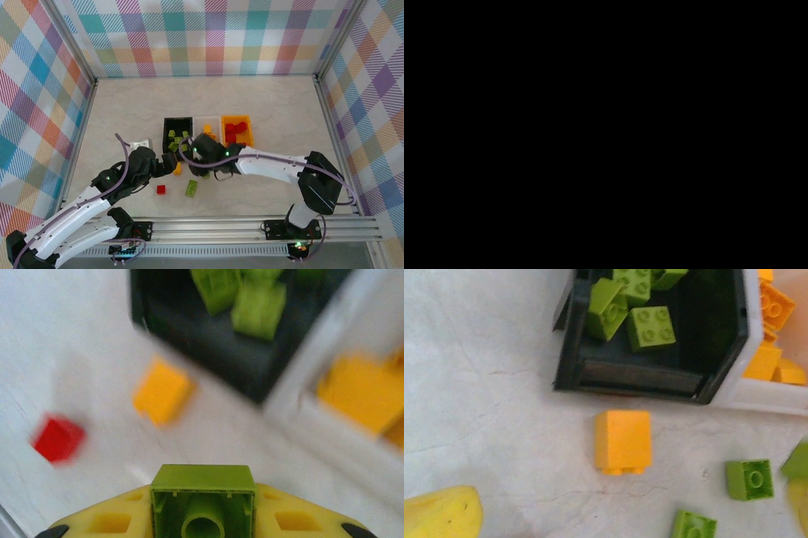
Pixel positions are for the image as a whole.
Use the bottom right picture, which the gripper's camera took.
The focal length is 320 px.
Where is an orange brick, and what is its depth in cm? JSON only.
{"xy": [623, 441], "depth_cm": 21.2}
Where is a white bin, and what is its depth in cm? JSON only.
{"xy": [804, 283], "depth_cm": 31.3}
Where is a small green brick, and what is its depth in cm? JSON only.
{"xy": [749, 479], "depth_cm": 25.8}
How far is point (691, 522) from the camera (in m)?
0.24
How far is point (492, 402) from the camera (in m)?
0.21
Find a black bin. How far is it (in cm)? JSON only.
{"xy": [637, 379], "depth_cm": 22.0}
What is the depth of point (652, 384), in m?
0.23
